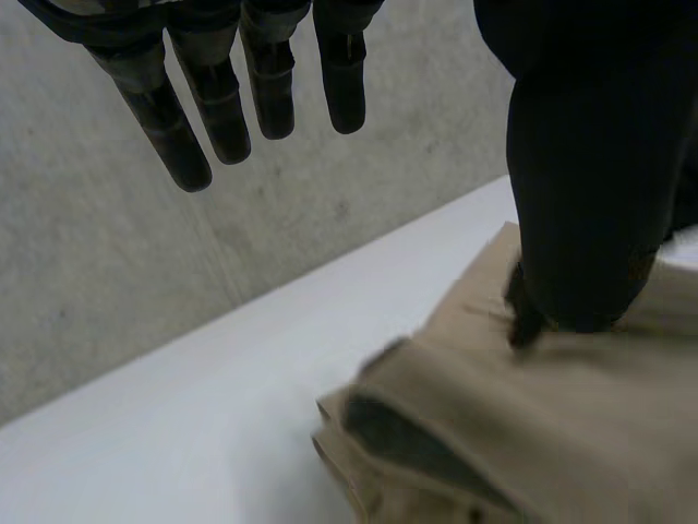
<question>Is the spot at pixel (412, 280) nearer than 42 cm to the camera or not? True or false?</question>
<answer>False</answer>
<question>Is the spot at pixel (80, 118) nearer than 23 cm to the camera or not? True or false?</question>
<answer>False</answer>
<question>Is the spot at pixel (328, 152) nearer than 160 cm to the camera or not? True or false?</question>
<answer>True</answer>
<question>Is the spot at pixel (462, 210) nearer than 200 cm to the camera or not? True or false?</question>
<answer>True</answer>
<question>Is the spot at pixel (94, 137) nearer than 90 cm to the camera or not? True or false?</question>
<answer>True</answer>
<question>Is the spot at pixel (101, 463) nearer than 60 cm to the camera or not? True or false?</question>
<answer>True</answer>
